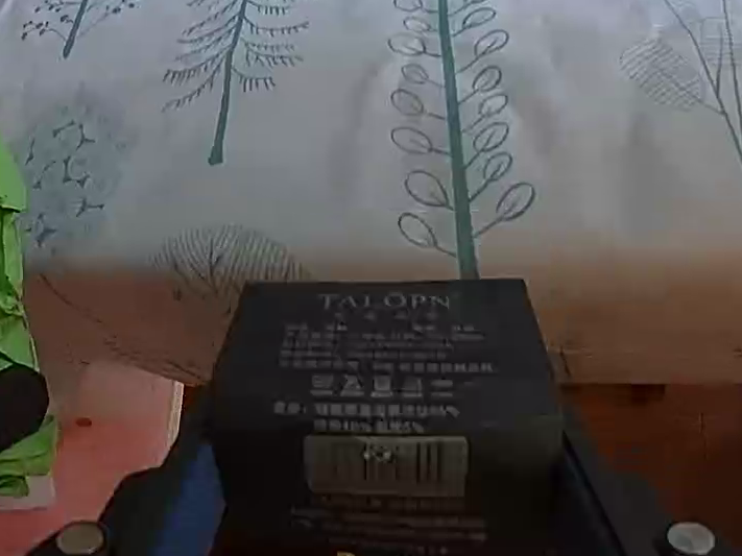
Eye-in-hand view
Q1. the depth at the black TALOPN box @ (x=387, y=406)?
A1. About 4.1 in.

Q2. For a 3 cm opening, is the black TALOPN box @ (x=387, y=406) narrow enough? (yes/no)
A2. no

